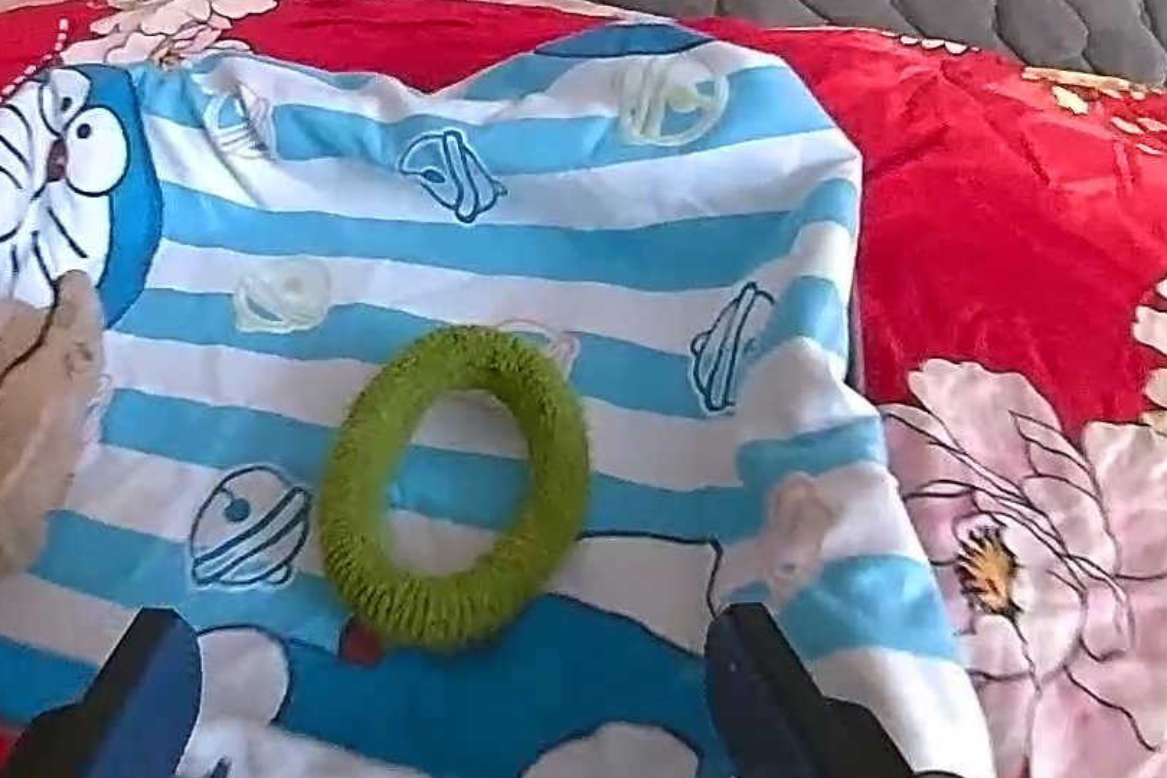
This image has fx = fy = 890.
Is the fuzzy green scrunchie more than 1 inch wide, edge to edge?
Yes.
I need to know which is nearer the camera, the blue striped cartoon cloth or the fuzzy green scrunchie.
The fuzzy green scrunchie.
